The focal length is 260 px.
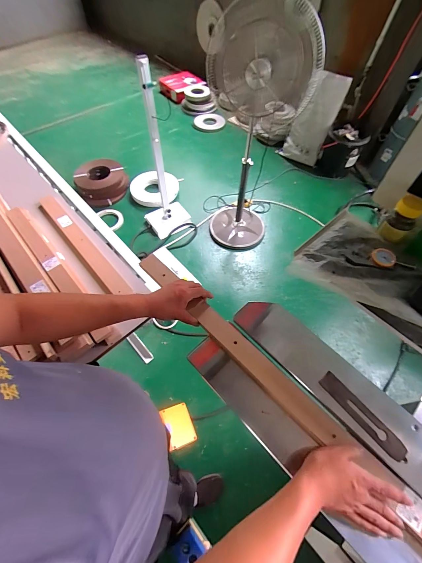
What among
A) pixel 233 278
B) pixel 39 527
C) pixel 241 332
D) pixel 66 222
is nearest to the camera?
pixel 39 527

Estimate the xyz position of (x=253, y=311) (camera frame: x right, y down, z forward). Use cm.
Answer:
(10.2, 7.3, 63.2)

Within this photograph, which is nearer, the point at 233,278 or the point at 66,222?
the point at 66,222

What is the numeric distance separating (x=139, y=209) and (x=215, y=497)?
1.86 m

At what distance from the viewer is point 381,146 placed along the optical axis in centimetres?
224.4

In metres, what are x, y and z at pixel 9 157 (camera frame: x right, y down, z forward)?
(-0.965, -0.592, 1.252)

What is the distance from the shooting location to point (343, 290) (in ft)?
1.58

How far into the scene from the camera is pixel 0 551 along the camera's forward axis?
0.537 ft

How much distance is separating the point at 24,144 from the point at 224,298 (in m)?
1.41

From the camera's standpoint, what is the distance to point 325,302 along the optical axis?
1672mm

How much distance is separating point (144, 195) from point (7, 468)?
2.05m

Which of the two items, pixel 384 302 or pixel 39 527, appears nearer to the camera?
pixel 39 527

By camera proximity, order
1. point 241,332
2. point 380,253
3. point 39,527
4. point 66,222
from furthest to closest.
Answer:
point 66,222
point 241,332
point 380,253
point 39,527

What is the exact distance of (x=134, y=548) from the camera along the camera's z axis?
31.8cm

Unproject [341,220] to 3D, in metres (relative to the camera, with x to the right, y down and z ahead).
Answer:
(0.296, -0.137, 0.590)

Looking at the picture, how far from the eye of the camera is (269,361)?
58.1 centimetres

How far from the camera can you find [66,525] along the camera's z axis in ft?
0.67

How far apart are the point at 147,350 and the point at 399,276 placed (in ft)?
4.24

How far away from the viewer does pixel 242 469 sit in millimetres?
1205

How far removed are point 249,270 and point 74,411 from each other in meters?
1.60

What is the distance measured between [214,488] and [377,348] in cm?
117.7

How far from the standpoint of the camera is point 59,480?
0.742 feet

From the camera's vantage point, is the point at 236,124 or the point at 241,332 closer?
the point at 241,332
